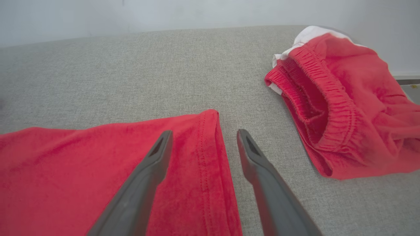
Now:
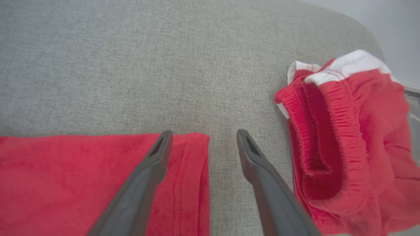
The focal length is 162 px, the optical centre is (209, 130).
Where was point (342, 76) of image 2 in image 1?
[302, 43]
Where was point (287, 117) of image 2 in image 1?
[280, 93]
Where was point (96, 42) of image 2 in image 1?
[132, 72]
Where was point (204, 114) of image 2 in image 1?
[212, 101]
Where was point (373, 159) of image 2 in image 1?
[356, 94]
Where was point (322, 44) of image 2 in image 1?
hidden
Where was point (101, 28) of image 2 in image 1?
[134, 65]
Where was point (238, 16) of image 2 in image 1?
[226, 42]
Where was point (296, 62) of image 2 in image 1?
[275, 55]
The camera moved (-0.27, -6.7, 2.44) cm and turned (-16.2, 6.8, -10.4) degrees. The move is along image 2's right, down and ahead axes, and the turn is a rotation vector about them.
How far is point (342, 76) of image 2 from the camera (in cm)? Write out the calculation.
Match in image 1: (302, 43)
Lens distortion: small
With the camera's turn undone = (302, 43) rotated by (16.2, -6.8, 10.4) degrees = (313, 2)
Disparity in y = 2 - 76 = -74 px
Pixels from centre = 2 - 130 = -128 px
Depth = (focal length * move down - pixels from centre * move ahead) / disparity = (162 * (-6.7) - (-128) * 2.44) / (-74) = (-1085.4 - (-312.32)) / (-74) = -773.08 / (-74) = 10.4 cm
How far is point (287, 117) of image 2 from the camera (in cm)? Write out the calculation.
Match in image 1: (280, 93)
Lens distortion: small
With the camera's turn undone = (280, 93) rotated by (16.2, -6.8, 10.4) degrees = (274, 57)
Disparity in y = 57 - 117 = -60 px
Pixels from centre = 57 - 130 = -73 px
Depth = (focal length * move down - pixels from centre * move ahead) / disparity = (162 * (-6.7) - (-73) * 2.44) / (-60) = (-1085.4 - (-178.12)) / (-60) = -907.28 / (-60) = 15.1 cm
